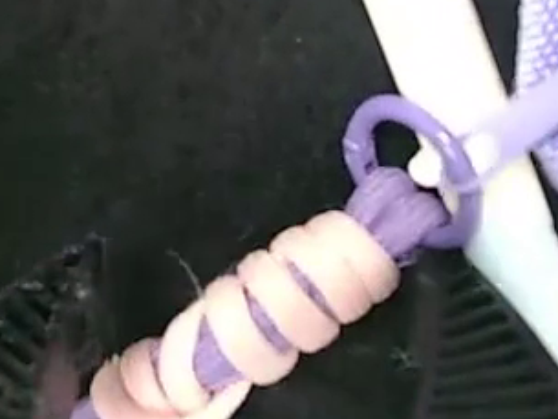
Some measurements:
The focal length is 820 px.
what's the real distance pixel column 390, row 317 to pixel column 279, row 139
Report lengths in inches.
1.4 in

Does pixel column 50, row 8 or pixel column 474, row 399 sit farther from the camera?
Pixel column 50, row 8

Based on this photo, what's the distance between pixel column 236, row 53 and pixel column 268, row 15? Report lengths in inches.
0.3 in

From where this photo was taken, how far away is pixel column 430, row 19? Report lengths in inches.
5.0 in

